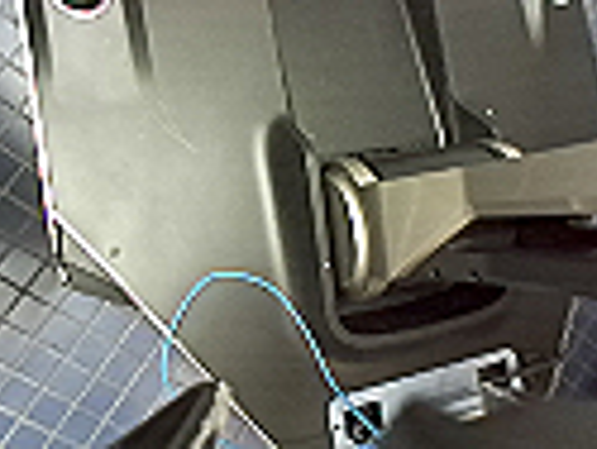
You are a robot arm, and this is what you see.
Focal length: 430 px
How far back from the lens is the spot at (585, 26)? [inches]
21.5 inches
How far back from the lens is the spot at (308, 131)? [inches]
17.7 inches
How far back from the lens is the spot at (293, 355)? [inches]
15.6 inches
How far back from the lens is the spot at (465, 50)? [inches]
19.4 inches
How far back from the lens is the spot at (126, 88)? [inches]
14.7 inches
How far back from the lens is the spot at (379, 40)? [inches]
19.7 inches
